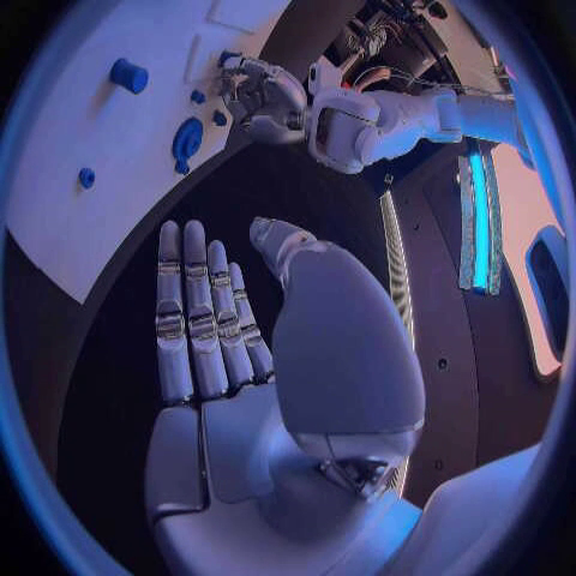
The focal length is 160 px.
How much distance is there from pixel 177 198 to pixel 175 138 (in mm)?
139

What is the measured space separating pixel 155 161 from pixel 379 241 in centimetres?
225.1

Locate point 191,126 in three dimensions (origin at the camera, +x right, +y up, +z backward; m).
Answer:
(-0.135, 0.189, -0.168)

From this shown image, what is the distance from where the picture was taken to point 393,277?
1.66 m

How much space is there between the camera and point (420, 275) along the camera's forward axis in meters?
1.35

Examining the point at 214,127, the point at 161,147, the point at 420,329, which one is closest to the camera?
the point at 161,147

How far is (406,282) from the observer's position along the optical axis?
1472mm

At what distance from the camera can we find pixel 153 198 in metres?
0.20

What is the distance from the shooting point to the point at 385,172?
7.493 feet

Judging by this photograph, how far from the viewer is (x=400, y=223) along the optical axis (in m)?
1.90

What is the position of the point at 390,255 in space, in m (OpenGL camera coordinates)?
(1.417, 0.345, -1.840)

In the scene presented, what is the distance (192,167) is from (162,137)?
0.13 meters

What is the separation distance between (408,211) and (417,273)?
943 mm

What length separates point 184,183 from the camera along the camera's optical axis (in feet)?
0.89

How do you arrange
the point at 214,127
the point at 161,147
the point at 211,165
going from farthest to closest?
the point at 211,165 > the point at 214,127 > the point at 161,147

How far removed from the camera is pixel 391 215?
2.12 meters

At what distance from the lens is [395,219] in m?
2.03

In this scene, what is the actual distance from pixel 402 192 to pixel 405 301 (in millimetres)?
1713

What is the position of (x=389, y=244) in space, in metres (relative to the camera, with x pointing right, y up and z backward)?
(1.474, 0.483, -1.930)

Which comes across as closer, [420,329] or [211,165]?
[211,165]

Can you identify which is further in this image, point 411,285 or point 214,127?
point 411,285

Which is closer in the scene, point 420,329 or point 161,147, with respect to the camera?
point 161,147

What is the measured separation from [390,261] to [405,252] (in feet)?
0.69
